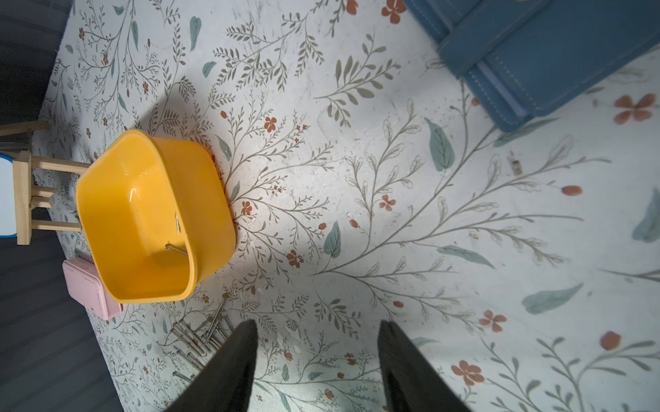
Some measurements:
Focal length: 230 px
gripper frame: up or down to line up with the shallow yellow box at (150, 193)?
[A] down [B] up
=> A
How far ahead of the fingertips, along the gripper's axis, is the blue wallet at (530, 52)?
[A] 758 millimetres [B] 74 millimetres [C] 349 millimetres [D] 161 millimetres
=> B
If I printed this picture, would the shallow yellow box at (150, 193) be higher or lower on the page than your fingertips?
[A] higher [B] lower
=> A
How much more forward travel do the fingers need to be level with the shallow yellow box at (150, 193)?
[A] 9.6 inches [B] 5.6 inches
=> A
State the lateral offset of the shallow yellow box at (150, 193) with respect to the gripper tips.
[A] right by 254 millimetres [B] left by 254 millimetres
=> B
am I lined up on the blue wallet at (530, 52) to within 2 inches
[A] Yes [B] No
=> B
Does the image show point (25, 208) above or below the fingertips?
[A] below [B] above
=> B
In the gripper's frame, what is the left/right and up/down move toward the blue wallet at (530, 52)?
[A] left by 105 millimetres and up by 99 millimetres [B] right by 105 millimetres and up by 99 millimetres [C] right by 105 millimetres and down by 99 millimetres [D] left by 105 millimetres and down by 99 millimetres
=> B
